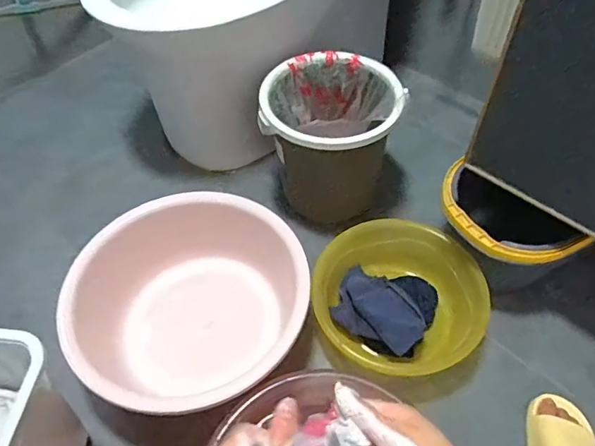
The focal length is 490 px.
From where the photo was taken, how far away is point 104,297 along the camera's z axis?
79.7 centimetres

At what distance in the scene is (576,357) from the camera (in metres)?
0.831

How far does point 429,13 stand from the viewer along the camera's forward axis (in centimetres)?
118.0

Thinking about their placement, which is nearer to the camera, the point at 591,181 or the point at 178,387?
the point at 591,181

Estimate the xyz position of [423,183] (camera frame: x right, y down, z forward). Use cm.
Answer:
(28.7, -9.1, 110.1)

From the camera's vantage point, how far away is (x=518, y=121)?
0.698 meters

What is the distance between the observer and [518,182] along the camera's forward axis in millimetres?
747

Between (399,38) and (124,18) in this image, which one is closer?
(124,18)

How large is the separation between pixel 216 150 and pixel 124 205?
23.7cm

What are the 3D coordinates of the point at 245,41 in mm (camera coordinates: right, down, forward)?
(-99, -345, 932)

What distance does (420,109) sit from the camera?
125.6 centimetres

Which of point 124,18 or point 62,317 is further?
point 124,18

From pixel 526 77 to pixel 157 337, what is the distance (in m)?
0.746

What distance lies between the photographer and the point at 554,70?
623mm

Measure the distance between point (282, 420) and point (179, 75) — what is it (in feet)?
2.434

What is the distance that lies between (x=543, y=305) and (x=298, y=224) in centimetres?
48.9

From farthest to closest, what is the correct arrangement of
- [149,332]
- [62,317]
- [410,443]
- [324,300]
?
[149,332] → [324,300] → [62,317] → [410,443]

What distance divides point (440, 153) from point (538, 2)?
1.984 ft

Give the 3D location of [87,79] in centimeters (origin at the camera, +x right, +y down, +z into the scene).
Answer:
(-56.3, -38.5, 132.6)

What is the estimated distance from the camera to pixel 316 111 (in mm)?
989

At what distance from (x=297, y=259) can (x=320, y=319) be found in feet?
0.346

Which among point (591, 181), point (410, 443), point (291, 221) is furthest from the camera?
point (291, 221)

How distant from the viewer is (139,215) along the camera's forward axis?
818mm
